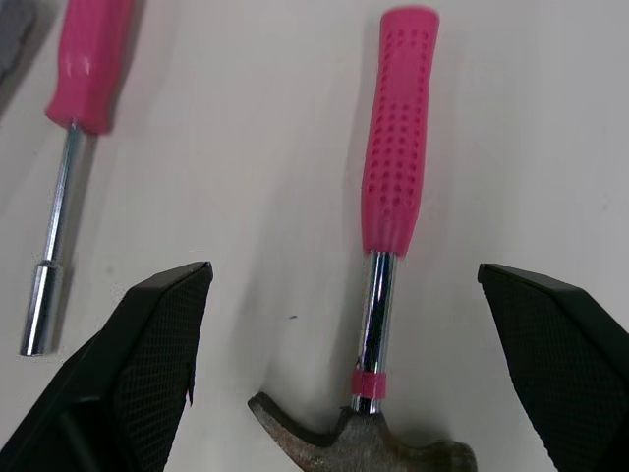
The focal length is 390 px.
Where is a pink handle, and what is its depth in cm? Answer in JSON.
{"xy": [396, 147], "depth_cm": 13.9}
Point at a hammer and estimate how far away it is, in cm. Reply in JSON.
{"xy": [361, 444], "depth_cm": 11.5}
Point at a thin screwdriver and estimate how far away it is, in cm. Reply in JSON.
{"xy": [94, 33], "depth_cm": 15.5}
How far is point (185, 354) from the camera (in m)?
0.082
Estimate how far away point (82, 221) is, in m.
0.150
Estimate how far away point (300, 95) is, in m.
0.160
